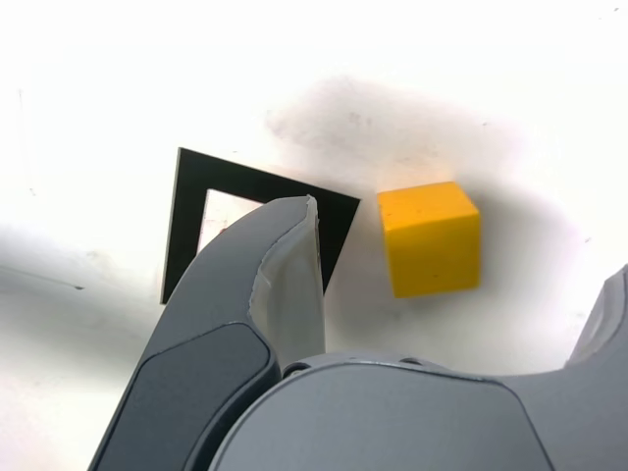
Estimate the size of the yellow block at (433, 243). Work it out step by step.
Real size ≈ 5.2 cm
Edge pixels: (425, 185), (441, 290)
Size in the image = √((441 - 425)² + (290 - 185)²) = 106 px
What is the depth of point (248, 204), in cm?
20.7
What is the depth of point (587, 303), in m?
0.225
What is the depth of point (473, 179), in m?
0.193
